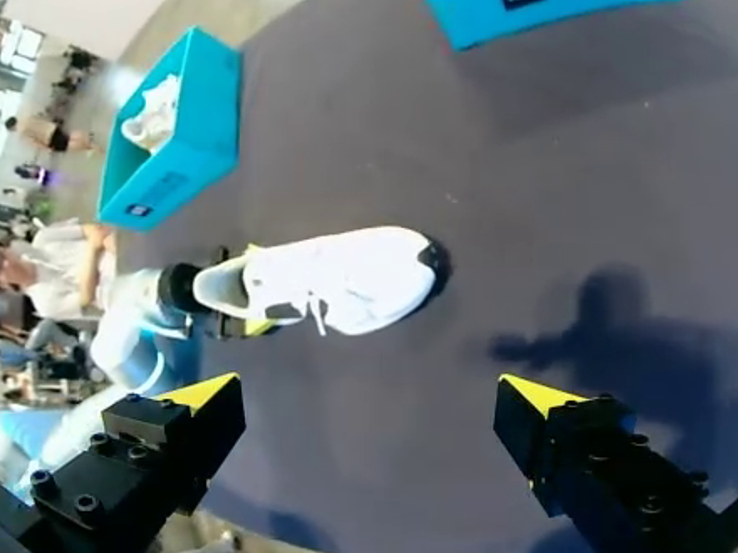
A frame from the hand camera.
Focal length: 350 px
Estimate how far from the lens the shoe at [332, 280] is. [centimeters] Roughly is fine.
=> 34 centimeters.
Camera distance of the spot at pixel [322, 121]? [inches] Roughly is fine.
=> 19 inches.
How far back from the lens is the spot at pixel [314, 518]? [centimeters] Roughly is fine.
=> 42 centimeters.
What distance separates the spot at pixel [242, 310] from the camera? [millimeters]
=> 422 millimeters.
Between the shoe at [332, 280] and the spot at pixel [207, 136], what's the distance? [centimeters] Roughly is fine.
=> 37 centimeters.
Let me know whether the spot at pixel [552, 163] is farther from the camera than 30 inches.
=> No.
